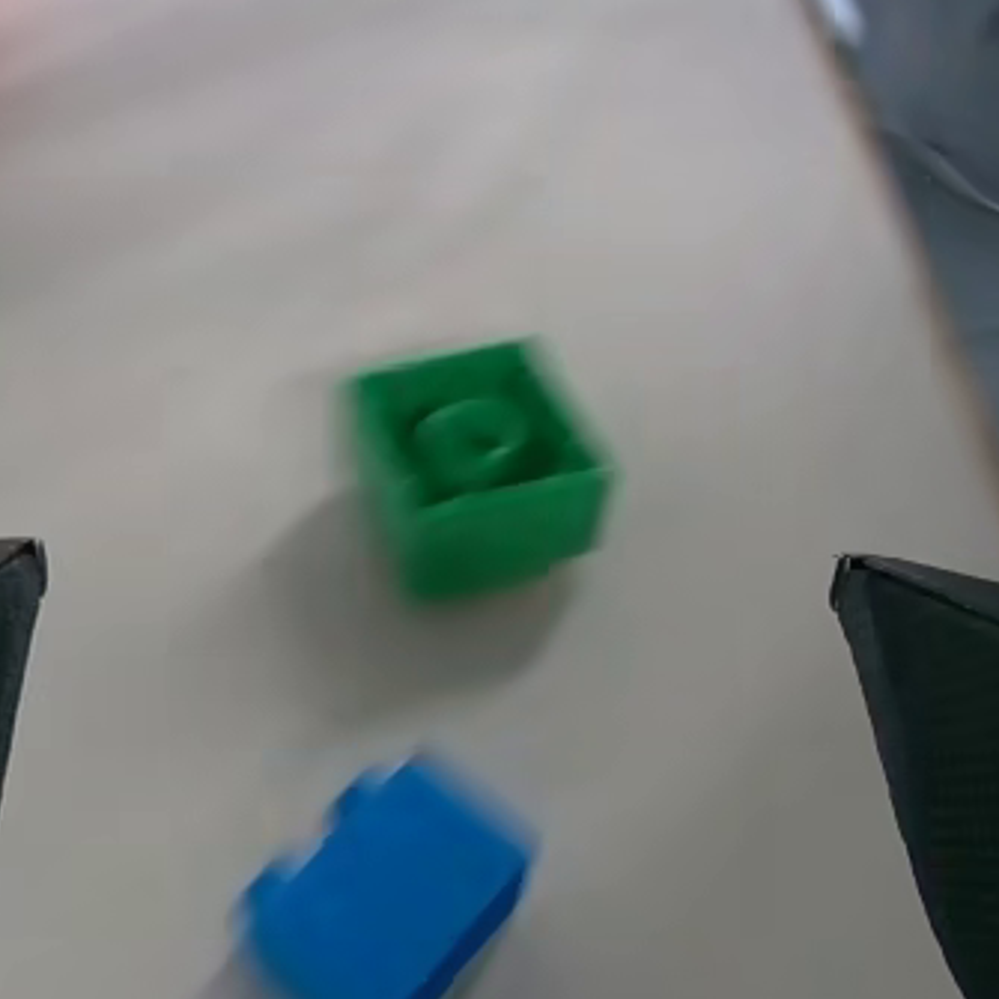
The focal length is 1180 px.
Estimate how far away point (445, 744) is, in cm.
16.4
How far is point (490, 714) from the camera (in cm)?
16.7
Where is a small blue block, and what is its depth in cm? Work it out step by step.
Pixel: (362, 928)
Endpoints: (321, 844), (461, 969)
Apparent span = sqrt((461 - 321)**2 + (969 - 844)**2) = 188 px
Physical span ~ 2.2 cm
Distance from the camera = focal length * physical span / apparent span = 1180 * 2.2 / 188 = 13.8 cm
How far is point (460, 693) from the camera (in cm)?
16.9
